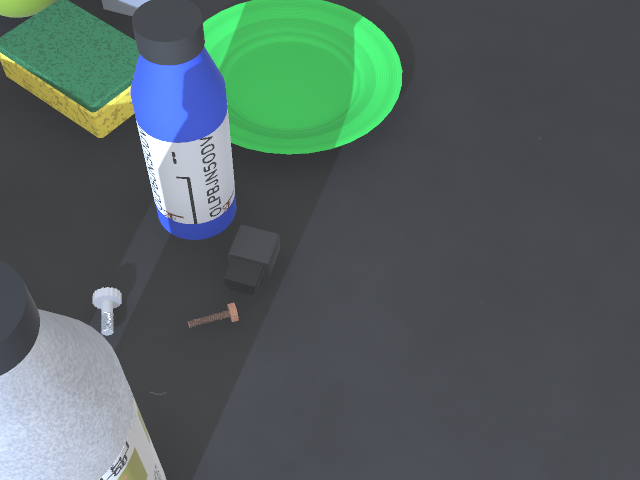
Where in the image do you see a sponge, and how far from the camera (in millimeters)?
(74,65), 466 millimeters

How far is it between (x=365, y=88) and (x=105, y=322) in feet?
0.72

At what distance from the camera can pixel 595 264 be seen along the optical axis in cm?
43.0

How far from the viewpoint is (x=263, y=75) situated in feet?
1.65

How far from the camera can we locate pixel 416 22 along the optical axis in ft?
1.78

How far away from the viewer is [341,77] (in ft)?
1.65

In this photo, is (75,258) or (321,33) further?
(321,33)

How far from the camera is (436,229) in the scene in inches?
17.34

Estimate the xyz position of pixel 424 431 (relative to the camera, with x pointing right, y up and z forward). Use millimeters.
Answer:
(50, -92, 371)

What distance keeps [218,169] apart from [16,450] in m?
0.20

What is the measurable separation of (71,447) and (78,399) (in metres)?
0.01

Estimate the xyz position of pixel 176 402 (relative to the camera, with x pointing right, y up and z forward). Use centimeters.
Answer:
(-7.0, -7.9, 37.6)

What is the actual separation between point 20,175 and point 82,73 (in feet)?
0.23

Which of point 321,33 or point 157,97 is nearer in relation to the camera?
point 157,97

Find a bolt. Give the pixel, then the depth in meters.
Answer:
(106, 306), 0.393 meters

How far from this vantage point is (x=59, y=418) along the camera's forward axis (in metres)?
0.22

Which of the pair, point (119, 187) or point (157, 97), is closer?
point (157, 97)

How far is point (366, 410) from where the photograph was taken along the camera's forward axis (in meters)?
0.38

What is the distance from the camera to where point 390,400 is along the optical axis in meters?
0.38
